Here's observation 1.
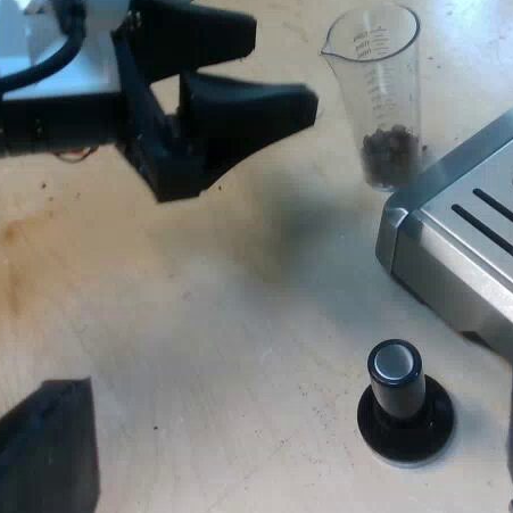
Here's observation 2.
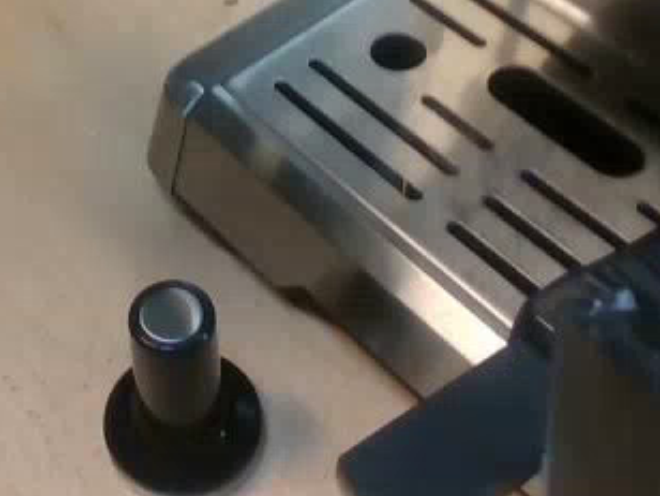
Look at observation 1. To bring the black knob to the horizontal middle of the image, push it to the left.
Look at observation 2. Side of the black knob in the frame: left.
